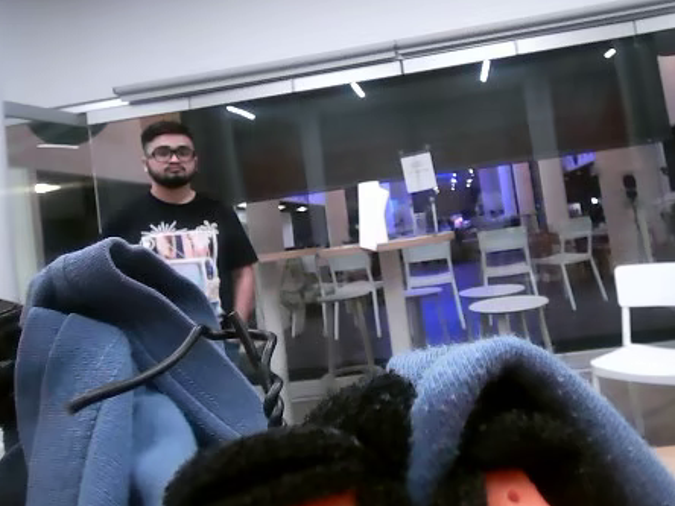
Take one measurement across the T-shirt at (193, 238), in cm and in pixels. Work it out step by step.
Actual span ≈ 37.6 cm
Opposite edges: (135, 201), (239, 267)
Span in the image = √((239 − 135)² + (267 − 201)²) = 123 px
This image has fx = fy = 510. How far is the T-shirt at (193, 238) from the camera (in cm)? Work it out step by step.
Depth = focal length × actual span / span in the image = 510 × 37.6 / 123 = 155.9 cm
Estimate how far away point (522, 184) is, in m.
3.174
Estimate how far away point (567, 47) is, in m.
3.066
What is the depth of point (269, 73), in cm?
303.0
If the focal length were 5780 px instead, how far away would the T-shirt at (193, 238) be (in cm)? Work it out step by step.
Depth = focal length × actual span / span in the image = 5780 × 37.6 / 123 = 1766.9 cm
